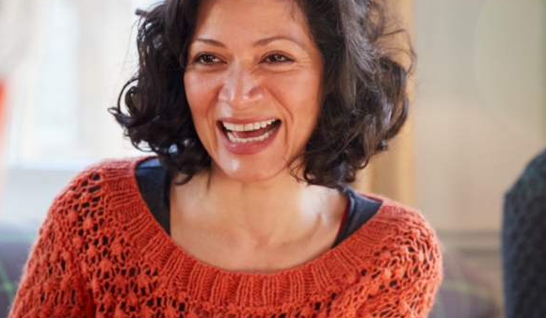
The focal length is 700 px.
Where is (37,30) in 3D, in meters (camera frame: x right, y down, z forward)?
(-0.12, -0.07, 0.37)

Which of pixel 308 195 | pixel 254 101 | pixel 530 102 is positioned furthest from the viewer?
pixel 530 102

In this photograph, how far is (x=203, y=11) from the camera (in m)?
0.84

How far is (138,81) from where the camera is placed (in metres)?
0.95

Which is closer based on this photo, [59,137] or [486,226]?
[59,137]

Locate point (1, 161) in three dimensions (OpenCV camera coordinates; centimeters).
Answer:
(-14, 0, 36)

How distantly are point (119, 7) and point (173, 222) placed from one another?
0.44 metres

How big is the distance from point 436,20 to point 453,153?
1.01 ft

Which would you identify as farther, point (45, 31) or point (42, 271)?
point (42, 271)

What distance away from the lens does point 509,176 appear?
1.59 metres

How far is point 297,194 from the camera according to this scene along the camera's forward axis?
95 centimetres

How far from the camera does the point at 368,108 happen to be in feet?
3.03

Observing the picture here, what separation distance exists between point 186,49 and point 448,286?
840mm

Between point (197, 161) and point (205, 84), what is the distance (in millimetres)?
147

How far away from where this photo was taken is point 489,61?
1.55 meters

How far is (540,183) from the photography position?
93 centimetres

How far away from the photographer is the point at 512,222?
95cm

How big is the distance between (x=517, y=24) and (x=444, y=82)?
0.65ft

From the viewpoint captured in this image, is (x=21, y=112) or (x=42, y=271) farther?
(x=42, y=271)

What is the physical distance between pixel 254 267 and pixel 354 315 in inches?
5.5

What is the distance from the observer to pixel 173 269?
87 centimetres

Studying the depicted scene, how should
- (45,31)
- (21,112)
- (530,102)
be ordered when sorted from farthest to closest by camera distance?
(530,102) > (21,112) > (45,31)

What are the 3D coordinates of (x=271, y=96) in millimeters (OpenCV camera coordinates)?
(-2, -73, 817)
